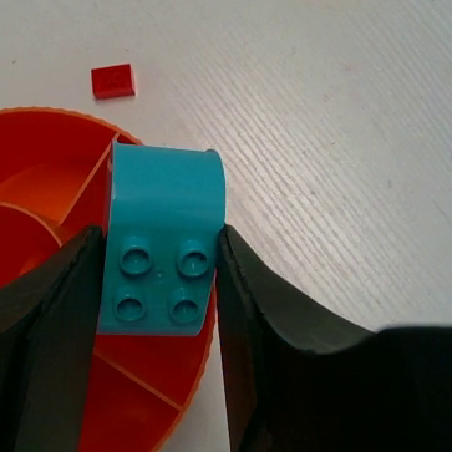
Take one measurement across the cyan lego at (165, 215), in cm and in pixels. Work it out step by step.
Physical size ≈ 5.5 cm
Edge pixels: (156, 334), (171, 148)
Size in pixels = √((171 - 156)² + (334 - 148)²) = 187 px
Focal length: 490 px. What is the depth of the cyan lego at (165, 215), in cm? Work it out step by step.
Depth = focal length · physical size / size in pixels = 490 · 5.5 / 187 = 14.4 cm
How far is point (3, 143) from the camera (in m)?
0.211
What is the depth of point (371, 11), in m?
0.292
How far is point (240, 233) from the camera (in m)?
0.271
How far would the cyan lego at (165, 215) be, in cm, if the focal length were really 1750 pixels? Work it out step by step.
Depth = focal length · physical size / size in pixels = 1750 · 5.5 / 187 = 51.5 cm
